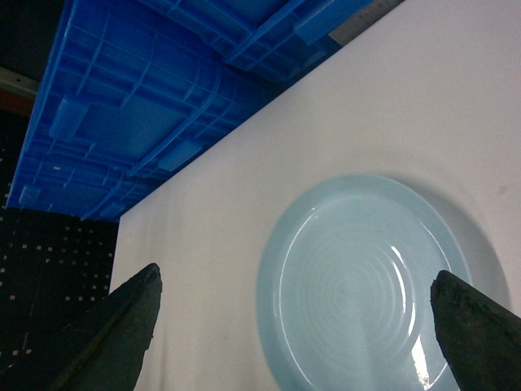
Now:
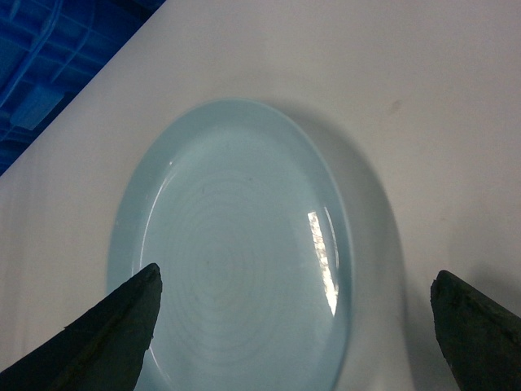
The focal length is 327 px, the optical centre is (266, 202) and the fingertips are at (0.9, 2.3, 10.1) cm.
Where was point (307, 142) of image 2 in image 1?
[430, 211]
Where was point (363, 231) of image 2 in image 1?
[477, 281]
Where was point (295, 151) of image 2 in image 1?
[419, 215]
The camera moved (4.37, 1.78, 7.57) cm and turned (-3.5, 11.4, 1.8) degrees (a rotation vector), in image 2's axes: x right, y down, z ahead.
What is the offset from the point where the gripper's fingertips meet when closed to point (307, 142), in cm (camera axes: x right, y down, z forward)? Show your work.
Same point in image 1: (430, 211)
Lens distortion: small
With the camera's turn undone = (430, 211) rotated by (3.5, -11.4, -1.8) degrees = (355, 187)
Parallax in x = 355 - 307 = 48 px
Pixels from centre = 355 - 266 = 89 px
Depth = (focal length · move right - pixels from centre · move ahead) / parallax = (327 · 4.37 - 89 · 7.57) / 48 = (1428.99 - 673.73) / 48 = 755.26 / 48 = 15.7 cm
Right of the camera = (x - centre x) · depth / focal length = (307 - 266) · 15.7 / 327 = 2.0 cm
Down from the camera = (y - centre y) · depth / focal length = (142 - 202) · 15.7 / 327 = -2.9 cm
Offset = (right, down, depth) - fingertips = (2.0, -2.9, 15.7) - (0.9, 2.3, 10.1) = (1.1, -5.2, 5.6) cm
If I closed now, would that point be between the fingertips? no
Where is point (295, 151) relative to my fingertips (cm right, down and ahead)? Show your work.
Same point in image 1: (419, 215)
Lens distortion: small
With the camera's turn undone = (419, 215) rotated by (3.5, -11.4, -1.8) degrees = (346, 191)
Parallax in x = 346 - 295 = 51 px
Pixels from centre = 346 - 266 = 80 px
Depth = (focal length · move right - pixels from centre · move ahead) / parallax = (327 · 4.37 - 80 · 7.57) / 51 = (1428.99 - 605.6) / 51 = 823.39 / 51 = 16.1 cm
Right of the camera = (x - centre x) · depth / focal length = (295 - 266) · 16.1 / 327 = 1.4 cm
Down from the camera = (y - centre y) · depth / focal length = (151 - 202) · 16.1 / 327 = -2.5 cm
Offset = (right, down, depth) - fingertips = (1.4, -2.5, 16.1) - (0.9, 2.3, 10.1) = (0.5, -4.8, 6.0) cm
If I closed now, would that point be between the fingertips? no
